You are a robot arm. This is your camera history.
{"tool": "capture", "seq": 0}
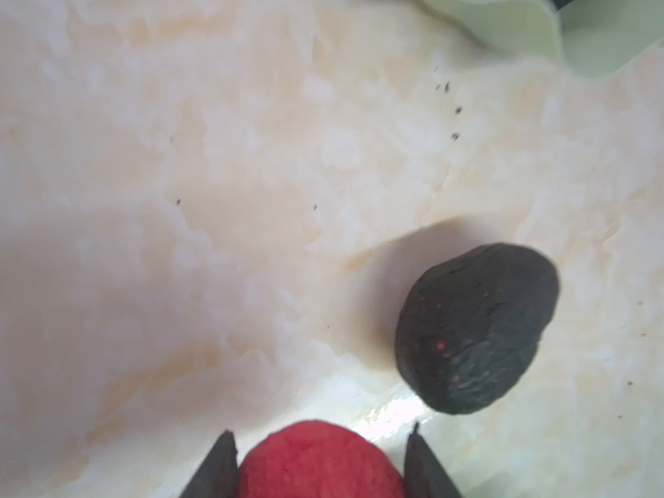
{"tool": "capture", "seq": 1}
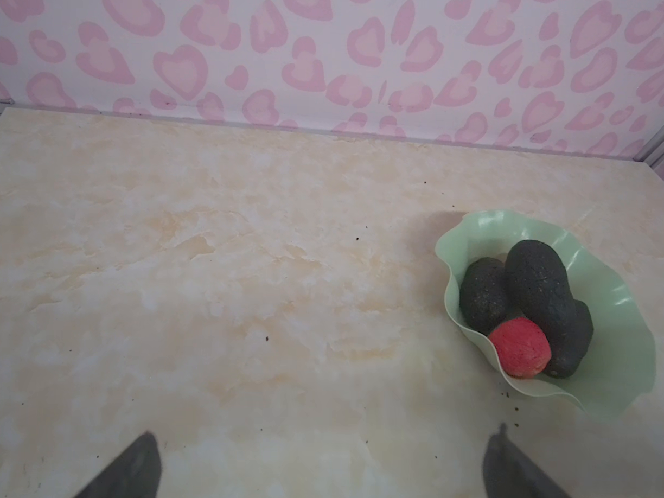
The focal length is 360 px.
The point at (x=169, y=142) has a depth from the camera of 502 millimeters.
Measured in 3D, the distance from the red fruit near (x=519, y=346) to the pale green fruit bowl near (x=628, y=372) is 115 millimeters.
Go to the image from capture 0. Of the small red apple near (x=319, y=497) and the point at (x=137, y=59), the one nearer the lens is the small red apple near (x=319, y=497).
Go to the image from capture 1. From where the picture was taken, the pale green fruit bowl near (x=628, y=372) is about 369 millimeters away.
